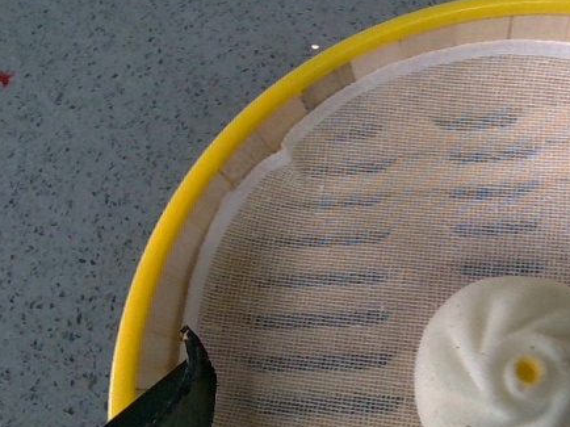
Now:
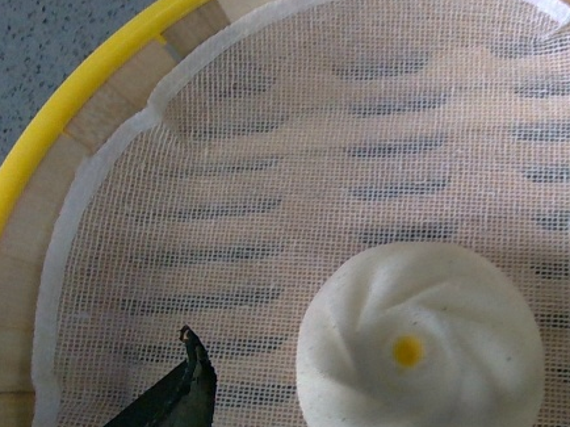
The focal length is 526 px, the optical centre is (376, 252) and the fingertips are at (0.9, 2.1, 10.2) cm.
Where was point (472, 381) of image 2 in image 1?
out of view
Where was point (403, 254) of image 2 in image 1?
[514, 287]
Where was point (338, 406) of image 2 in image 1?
[462, 415]
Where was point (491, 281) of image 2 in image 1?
out of view
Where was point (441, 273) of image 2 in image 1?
[550, 306]
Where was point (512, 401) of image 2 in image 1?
out of view
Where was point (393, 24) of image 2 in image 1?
[492, 84]
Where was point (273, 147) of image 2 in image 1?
[382, 186]
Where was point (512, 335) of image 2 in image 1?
out of view
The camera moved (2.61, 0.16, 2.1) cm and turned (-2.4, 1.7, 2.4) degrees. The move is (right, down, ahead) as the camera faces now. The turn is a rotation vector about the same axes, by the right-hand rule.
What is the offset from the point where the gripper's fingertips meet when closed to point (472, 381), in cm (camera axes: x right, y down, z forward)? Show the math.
In image 1: out of view, so can't triangulate
Estimated depth ≈ 10.1 cm
Right of the camera = (x − centre x) × depth / focal length = (472 − 376) × 10.1 / 526 = 1.8 cm
Down from the camera = (y − centre y) × depth / focal length = (381 − 252) × 10.1 / 526 = 2.5 cm
From the fingertips = (right, down, depth) − fingertips = (1.8, 2.5, 10.1) − (0.9, 2.1, 10.2) = (0.9, 0.4, -0.1) cm
Between the fingers? yes
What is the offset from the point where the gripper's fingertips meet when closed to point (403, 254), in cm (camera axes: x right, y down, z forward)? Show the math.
In image 1: (514, 287)
Lens distortion: small
With the camera's turn undone = (514, 287) rotated by (2.4, -1.7, -2.4) degrees = (498, 259)
Shift in x = 498 − 403 = 95 px
Pixels from centre = 498 − 376 = 122 px
Depth = (focal length × move right − pixels from centre × move ahead) / shift = (526 × 2.61 − 122 × 2.1) / 95 = (1372.86 − 256.2) / 95 = 1116.66 / 95 = 11.8 cm
Right of the camera = (x − centre x) × depth / focal length = (403 − 376) × 11.8 / 526 = 0.6 cm
Down from the camera = (y − centre y) × depth / focal length = (254 − 252) × 11.8 / 526 = 0.0 cm
From the fingertips = (right, down, depth) − fingertips = (0.6, 0.0, 11.8) − (0.9, 2.1, 10.2) = (-0.3, -2.1, 1.6) cm
Between the fingers? no
